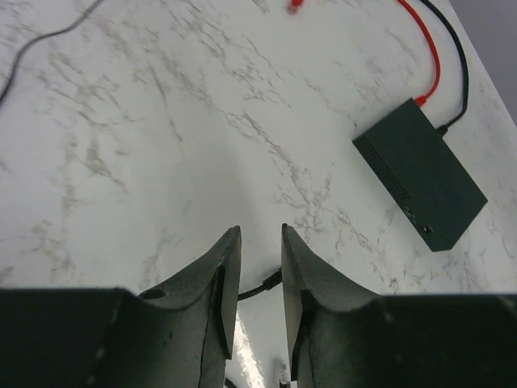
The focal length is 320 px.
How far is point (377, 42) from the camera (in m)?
0.429
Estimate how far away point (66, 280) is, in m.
0.229
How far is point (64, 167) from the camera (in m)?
0.249
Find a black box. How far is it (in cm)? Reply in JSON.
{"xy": [428, 182], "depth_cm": 35.5}
